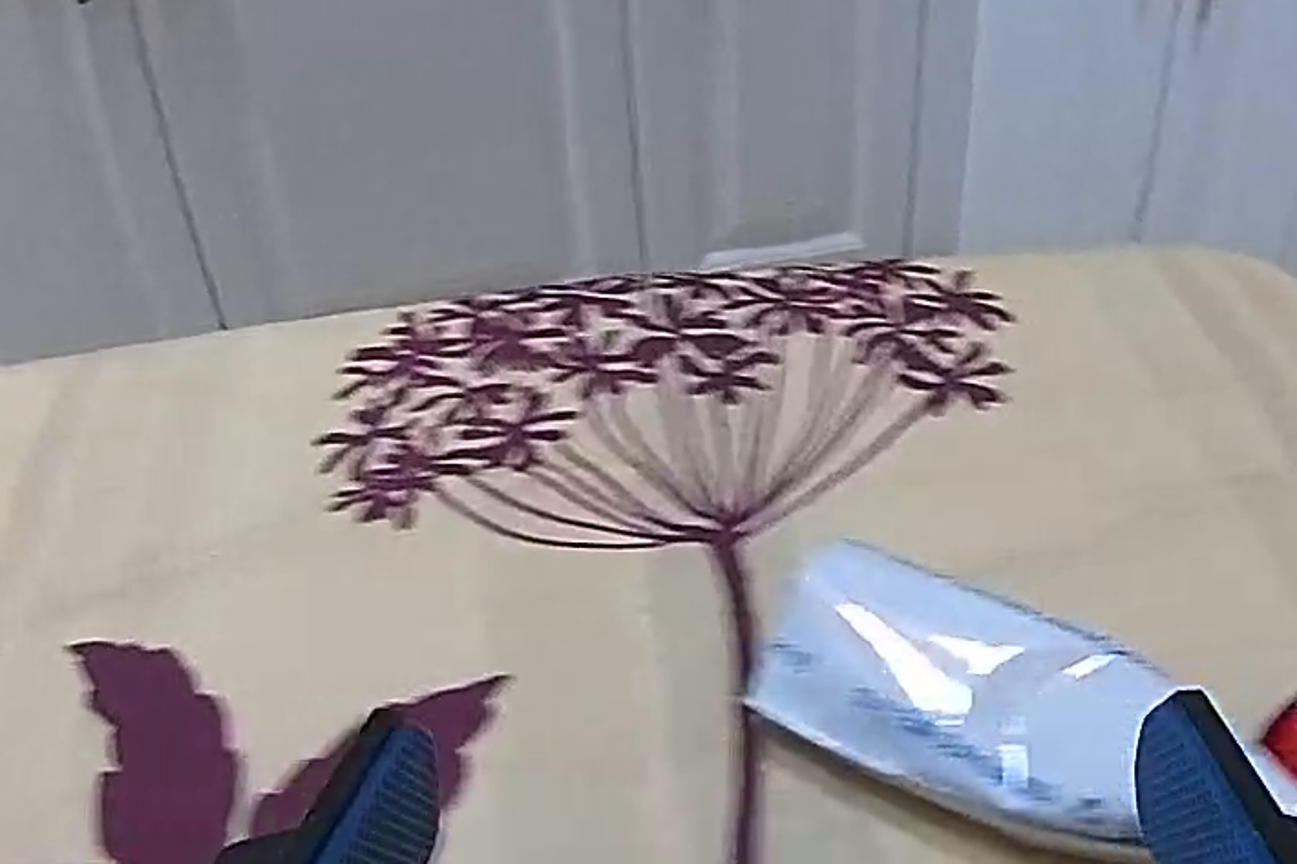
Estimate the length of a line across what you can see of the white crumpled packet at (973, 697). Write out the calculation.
True size ≈ 3.5 cm
Endpoints: (934, 803), (1010, 601)
Apparent size = √((1010 - 934)² + (803 - 601)²) = 216 px
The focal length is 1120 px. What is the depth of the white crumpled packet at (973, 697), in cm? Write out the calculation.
Distance from the camera = focal length × true size / apparent size = 1120 × 3.5 / 216 = 18.1 cm
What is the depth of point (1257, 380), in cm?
26.5
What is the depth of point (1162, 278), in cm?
30.0
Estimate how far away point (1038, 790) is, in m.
0.158
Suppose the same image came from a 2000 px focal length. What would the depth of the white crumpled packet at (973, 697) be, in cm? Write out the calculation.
Distance from the camera = focal length × true size / apparent size = 2000 × 3.5 / 216 = 32.4 cm
